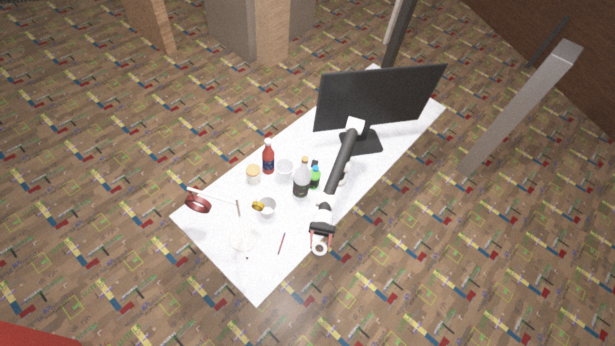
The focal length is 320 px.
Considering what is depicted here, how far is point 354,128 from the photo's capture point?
4.539ft

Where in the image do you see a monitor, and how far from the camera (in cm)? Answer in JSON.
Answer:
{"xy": [374, 99], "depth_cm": 150.3}

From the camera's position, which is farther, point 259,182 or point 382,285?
point 382,285

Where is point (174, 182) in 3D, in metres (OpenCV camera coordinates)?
(-0.922, 0.064, 2.245)

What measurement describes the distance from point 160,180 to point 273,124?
94.9 centimetres

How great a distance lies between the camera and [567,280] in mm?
2116

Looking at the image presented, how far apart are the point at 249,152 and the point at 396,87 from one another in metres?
1.313

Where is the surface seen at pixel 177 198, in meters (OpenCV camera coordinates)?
(-0.877, 0.169, 2.180)

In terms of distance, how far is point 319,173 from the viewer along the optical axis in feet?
4.904

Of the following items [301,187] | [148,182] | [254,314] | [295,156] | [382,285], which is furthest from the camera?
[148,182]

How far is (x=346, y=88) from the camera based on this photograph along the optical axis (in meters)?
1.398

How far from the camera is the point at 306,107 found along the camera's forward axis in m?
2.764

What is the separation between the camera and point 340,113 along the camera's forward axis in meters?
1.527

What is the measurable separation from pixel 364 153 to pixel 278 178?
1.613ft

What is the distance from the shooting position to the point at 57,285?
1814 mm

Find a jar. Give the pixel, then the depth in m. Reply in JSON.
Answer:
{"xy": [253, 174], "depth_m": 1.483}

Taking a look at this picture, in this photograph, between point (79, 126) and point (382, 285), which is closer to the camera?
point (382, 285)

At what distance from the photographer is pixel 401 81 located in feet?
4.729

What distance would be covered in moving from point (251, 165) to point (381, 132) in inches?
30.66
